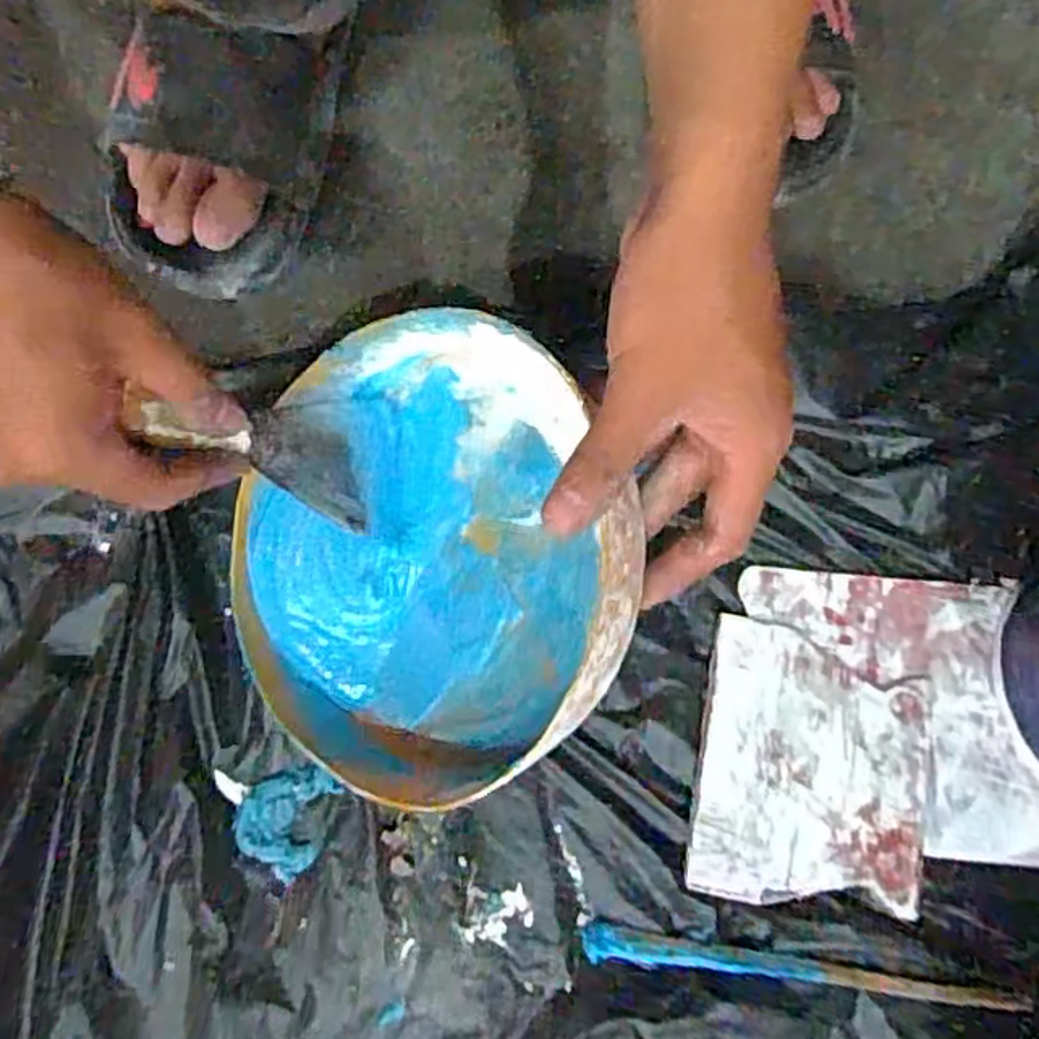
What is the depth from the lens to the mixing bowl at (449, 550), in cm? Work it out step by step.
Opposite edges: (436, 306), (436, 812)
Physical size across the line of sight: about 22.9 cm
Apparent size = 812 - 306 = 506 px
Focal length: about 910 px
Distance from the camera = focal length * physical size / apparent size = 910 * 22.9 / 506 = 41.2 cm
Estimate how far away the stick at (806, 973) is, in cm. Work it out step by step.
Opposite edges: (580, 939), (1027, 996)
Physical size across the line of sight: about 20.3 cm
Apparent size = sqrt((1027 - 580)^2 + (996 - 939)^2) = 451 px
Distance from the camera = focal length * physical size / apparent size = 910 * 20.3 / 451 = 41.0 cm
